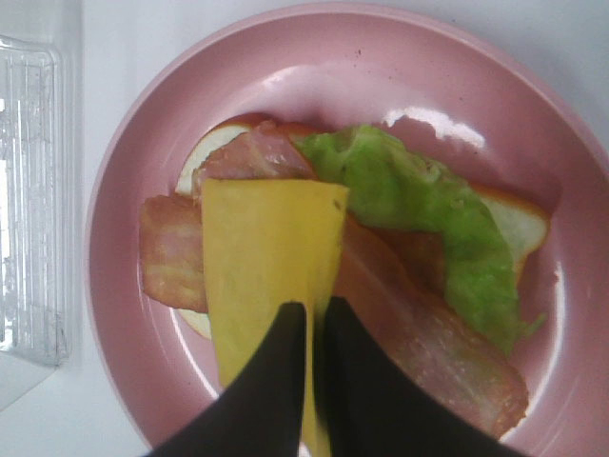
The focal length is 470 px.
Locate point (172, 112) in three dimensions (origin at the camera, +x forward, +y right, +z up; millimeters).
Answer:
(192, -53, 40)

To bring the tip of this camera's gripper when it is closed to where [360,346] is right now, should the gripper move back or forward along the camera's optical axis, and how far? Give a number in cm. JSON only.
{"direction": "back", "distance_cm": 2.8}

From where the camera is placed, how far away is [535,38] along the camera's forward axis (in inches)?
6.26

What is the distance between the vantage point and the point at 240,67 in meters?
0.181

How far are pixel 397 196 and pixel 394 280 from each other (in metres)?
0.027

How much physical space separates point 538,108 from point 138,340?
0.606 feet

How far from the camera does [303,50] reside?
0.174 m

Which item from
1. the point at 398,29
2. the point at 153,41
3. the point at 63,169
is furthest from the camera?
the point at 63,169

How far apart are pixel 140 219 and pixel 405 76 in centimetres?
12.5

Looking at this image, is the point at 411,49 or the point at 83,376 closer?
the point at 411,49

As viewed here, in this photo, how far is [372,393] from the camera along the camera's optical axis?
7.7 cm

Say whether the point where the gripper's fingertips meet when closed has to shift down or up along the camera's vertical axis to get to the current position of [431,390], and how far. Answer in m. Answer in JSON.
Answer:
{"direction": "down", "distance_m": 0.026}

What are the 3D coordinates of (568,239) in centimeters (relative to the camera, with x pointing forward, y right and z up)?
(15.4, 8.5, -0.9)

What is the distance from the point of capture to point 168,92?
0.603 feet

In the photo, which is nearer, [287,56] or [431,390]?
[431,390]

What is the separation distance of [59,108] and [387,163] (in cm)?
17.3

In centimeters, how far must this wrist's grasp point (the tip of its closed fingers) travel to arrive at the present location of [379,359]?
3.5

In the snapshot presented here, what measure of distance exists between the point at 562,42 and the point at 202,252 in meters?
0.145

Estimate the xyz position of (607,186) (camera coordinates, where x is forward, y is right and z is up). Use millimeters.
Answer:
(133, 84, 7)

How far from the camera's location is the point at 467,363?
14.7 cm

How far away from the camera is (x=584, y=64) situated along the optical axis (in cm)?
15.5

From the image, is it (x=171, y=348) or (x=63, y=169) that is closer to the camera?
(x=171, y=348)

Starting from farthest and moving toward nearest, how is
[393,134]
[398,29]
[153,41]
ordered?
[153,41]
[393,134]
[398,29]

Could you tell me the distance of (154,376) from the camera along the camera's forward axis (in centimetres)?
21.7

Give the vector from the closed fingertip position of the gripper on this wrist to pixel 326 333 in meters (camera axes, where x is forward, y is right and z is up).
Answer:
(-0.020, 0.005, 0.005)

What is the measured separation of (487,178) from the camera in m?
0.165

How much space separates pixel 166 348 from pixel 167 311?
0.057 ft
